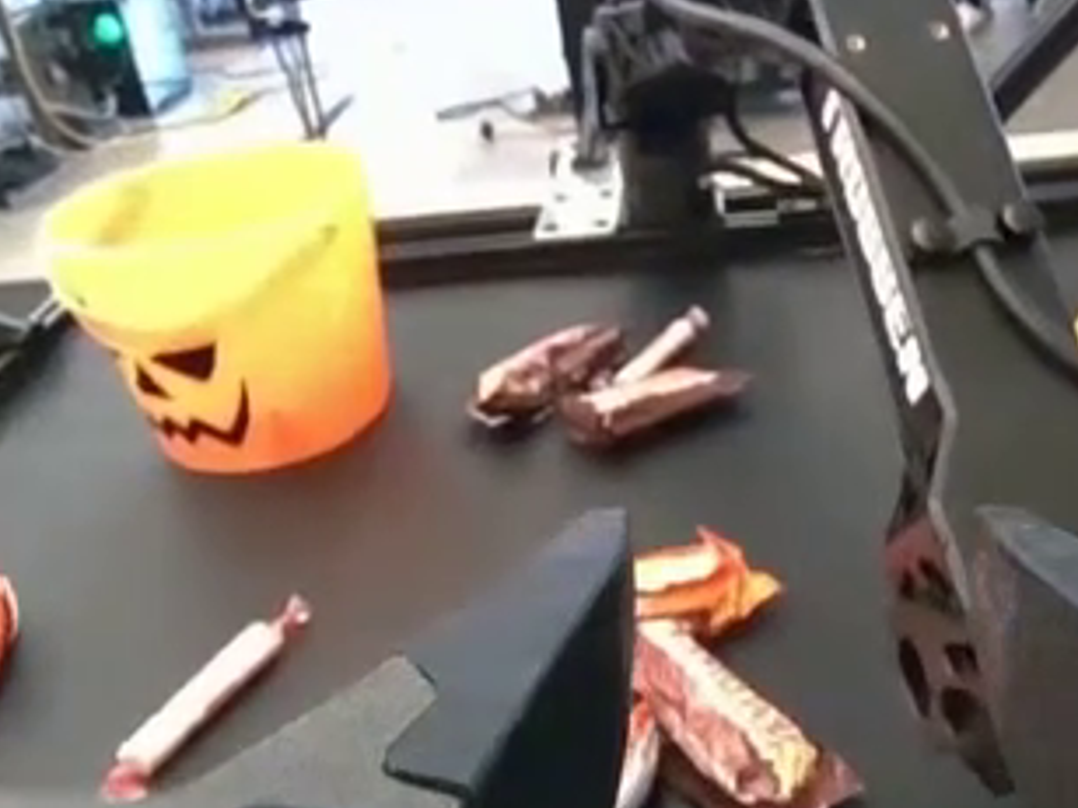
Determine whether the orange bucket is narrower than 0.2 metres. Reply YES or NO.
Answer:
YES.
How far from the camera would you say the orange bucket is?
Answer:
About 0.457 metres.
